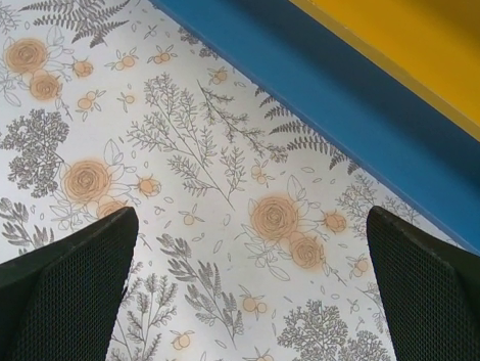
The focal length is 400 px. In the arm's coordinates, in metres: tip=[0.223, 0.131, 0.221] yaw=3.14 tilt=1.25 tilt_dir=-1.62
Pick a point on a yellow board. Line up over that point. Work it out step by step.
Yellow board: at (462, 5)
Going straight down, the gripper lands at: (225, 275)
Error right in the image ~ 0.157 m
Error up in the image ~ 0.170 m
Image right, in the arm's axes = (cos(yaw), sin(yaw)) = (cos(3.14), sin(3.14)) = (-1.000, 0.002)
Image up, in the arm's axes = (-sin(yaw), cos(yaw)) = (-0.002, -1.000)
Move = error right * image right + error up * image up = 0.157 * (-1.000, 0.002) + 0.170 * (-0.002, -1.000) = (-0.157, -0.170) m
Target = tip + move = (0.223, 0.131) + (-0.157, -0.170) = (0.066, -0.039) m
Length of the move = sqrt((-0.157)**2 + (-0.170)**2) = 0.231 m
Lined up already (within 0.02 m)? 0.231 >= 0.02, so no
